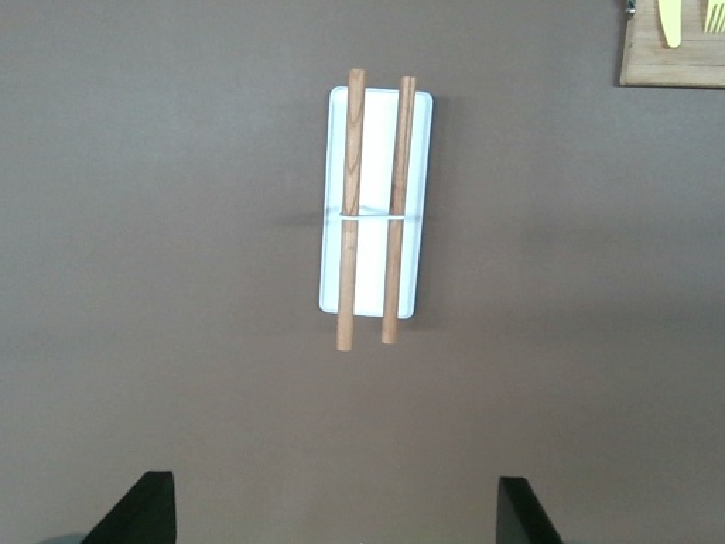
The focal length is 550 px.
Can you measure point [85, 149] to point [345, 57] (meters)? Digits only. 0.299
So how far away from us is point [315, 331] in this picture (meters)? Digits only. 0.628
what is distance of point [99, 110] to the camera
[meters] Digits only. 0.596
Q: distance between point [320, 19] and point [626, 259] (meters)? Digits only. 0.411
